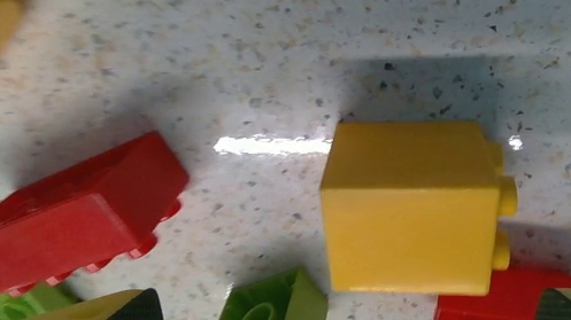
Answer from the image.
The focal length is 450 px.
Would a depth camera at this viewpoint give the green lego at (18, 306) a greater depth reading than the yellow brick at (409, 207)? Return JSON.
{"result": "yes"}
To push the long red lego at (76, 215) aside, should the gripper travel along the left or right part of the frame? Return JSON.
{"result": "left"}
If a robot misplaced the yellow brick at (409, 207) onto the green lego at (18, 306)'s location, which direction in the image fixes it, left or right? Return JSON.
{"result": "right"}
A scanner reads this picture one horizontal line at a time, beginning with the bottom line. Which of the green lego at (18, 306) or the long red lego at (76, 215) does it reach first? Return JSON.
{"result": "the green lego"}
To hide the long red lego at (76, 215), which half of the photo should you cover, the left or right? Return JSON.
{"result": "left"}
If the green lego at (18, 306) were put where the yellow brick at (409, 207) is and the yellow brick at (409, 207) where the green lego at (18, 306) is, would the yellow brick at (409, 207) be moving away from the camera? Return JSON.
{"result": "yes"}
